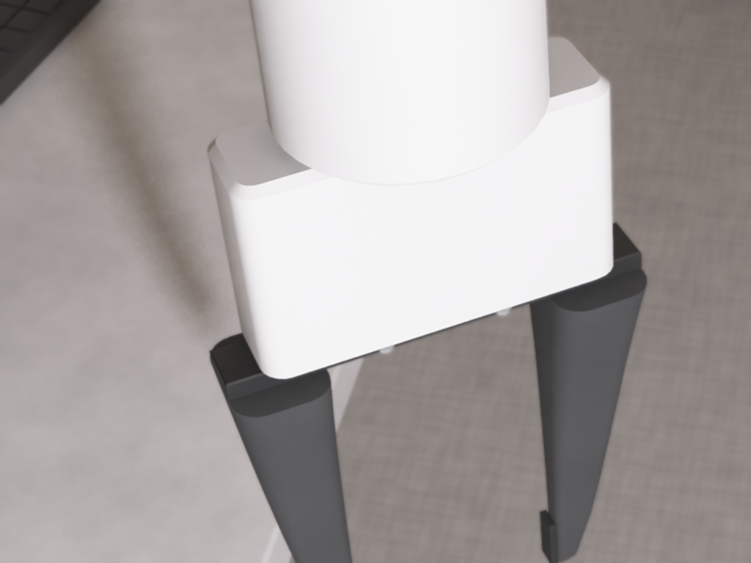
From where the camera is, is pixel (395, 355) the more distant one compared to pixel (686, 28)?

Nope

Can you tell me which is farther away, pixel (576, 275) or pixel (378, 368)?

Pixel (378, 368)

what depth is pixel (23, 43) at

103.9 centimetres

Given pixel (75, 1) and pixel (543, 111), return the one closer to the camera.

Pixel (543, 111)

